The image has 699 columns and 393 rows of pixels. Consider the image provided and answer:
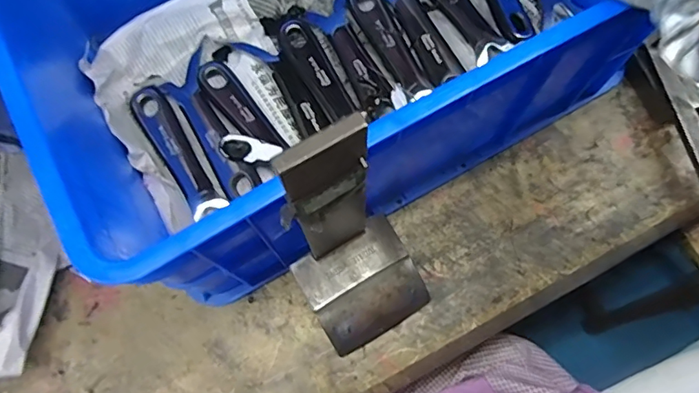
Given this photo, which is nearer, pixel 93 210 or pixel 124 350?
pixel 93 210

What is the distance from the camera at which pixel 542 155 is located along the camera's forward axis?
1.686 ft

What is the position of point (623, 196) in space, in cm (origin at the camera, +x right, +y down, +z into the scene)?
(27.2, 0.0, 49.8)

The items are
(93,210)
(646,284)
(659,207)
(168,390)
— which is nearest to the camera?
(93,210)

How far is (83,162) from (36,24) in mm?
170

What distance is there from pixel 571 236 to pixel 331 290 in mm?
240

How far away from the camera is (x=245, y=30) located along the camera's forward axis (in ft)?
1.777

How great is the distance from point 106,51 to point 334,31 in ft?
0.763

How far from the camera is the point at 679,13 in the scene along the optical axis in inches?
10.90

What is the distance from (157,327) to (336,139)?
12.58 inches

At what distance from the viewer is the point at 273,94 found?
1.649ft

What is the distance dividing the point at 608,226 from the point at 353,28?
0.319 meters

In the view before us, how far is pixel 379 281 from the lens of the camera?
0.431 m

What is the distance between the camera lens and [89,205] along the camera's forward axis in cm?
31.5

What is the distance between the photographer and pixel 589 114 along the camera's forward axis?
52.9cm

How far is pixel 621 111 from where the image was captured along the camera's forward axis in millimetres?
525

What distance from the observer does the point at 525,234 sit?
0.485 metres

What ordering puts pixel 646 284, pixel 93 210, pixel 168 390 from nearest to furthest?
pixel 93 210, pixel 168 390, pixel 646 284

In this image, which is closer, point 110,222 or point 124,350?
point 110,222

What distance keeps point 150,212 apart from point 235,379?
0.553 ft

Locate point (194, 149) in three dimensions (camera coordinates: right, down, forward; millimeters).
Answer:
(-147, -44, 476)

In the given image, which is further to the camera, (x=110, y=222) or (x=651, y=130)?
(x=651, y=130)

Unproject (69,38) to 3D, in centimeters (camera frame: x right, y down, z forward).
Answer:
(-27.0, -15.2, 48.5)
